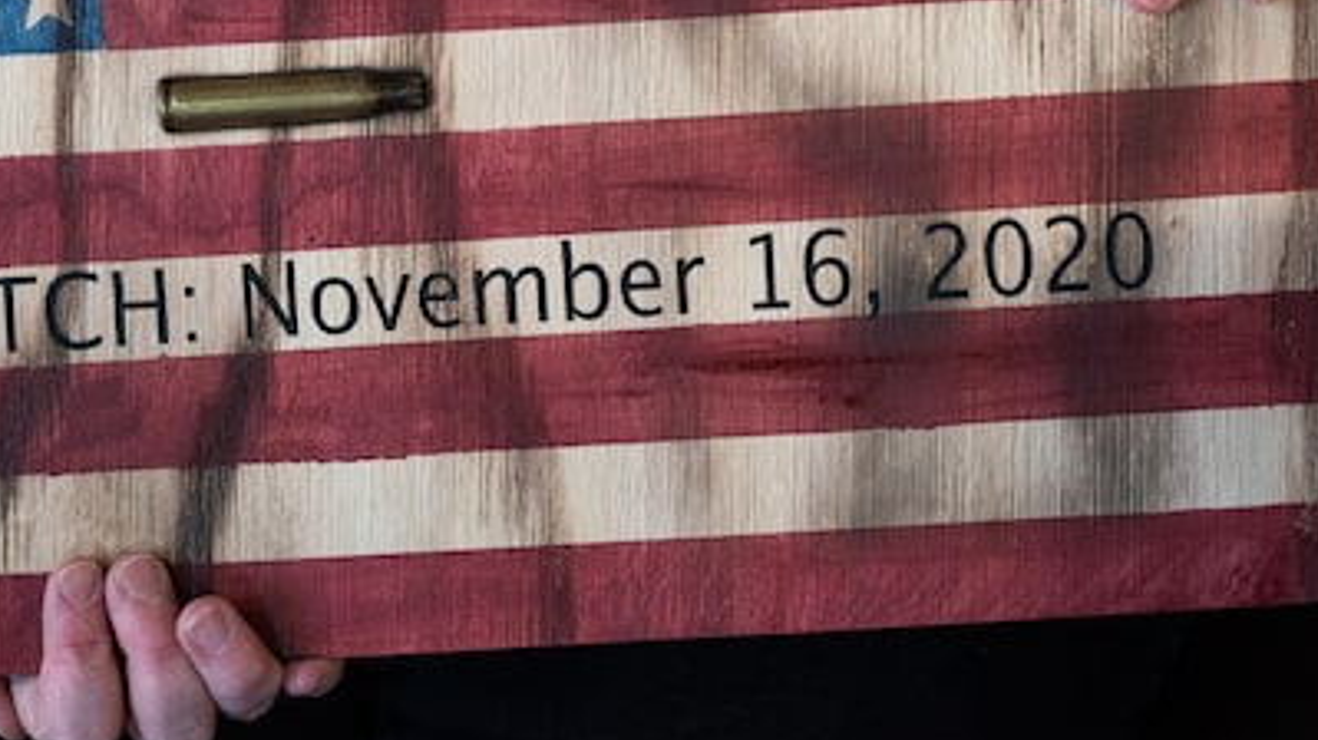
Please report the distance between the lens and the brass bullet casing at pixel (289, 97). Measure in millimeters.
Depth: 946 mm.
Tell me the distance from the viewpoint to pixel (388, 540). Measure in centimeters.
About 96.2 cm.
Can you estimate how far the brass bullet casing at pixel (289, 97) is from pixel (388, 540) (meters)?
Straight line: 0.107 m.
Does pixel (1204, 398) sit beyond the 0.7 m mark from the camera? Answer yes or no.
yes
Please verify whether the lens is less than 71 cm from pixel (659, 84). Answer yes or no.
no
